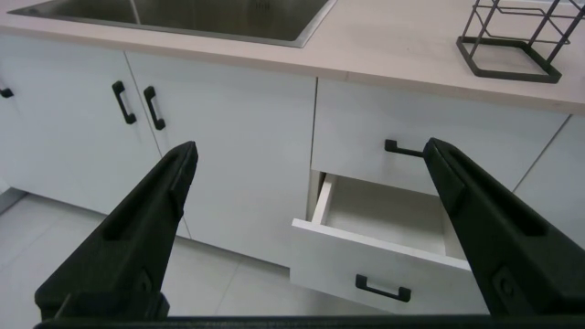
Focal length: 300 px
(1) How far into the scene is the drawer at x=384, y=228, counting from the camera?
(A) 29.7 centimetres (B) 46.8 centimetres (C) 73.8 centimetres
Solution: C
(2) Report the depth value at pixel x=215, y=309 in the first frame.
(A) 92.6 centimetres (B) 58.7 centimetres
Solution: A
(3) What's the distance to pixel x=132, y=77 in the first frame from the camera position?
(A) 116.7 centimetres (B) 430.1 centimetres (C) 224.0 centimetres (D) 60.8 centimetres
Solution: D
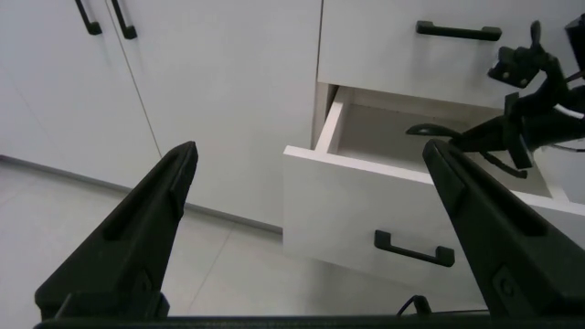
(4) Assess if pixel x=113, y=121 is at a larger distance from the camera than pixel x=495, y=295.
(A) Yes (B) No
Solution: A
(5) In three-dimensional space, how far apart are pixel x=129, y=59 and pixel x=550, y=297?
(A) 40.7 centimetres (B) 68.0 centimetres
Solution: B
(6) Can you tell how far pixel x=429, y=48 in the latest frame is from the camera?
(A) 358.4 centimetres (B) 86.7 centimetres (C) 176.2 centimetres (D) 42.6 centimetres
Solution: D
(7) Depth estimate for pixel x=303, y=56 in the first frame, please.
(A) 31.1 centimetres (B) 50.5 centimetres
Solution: B
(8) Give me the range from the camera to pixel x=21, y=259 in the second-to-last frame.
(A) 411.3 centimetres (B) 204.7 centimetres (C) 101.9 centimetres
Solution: C
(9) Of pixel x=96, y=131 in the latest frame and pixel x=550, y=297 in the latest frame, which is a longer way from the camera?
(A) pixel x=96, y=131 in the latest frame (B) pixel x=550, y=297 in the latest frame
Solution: A
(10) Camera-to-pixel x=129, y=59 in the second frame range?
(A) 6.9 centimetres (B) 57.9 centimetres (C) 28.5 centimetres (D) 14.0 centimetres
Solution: B
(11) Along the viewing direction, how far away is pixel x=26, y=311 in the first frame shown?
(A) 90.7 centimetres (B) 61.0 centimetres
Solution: A
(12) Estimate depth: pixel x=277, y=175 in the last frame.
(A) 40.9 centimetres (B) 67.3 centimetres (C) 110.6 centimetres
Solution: B
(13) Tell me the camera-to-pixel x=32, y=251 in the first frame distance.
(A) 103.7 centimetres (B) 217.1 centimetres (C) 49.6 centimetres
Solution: A
